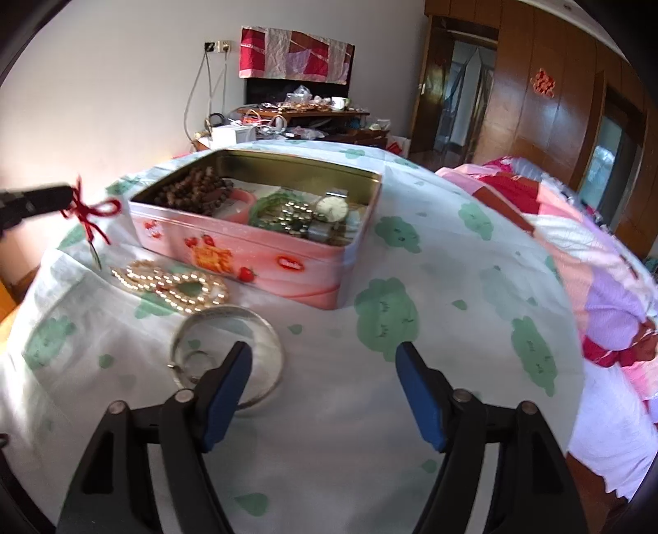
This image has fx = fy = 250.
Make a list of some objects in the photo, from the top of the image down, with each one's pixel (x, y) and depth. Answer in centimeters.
- television: [257, 90]; 118.5 cm
- white cup: [338, 103]; 132.8 cm
- white box: [228, 135]; 100.5 cm
- pink metal tin box: [312, 273]; 14.2 cm
- pearl necklace: [141, 276]; 15.3 cm
- silver bangle bracelet: [268, 356]; 13.0 cm

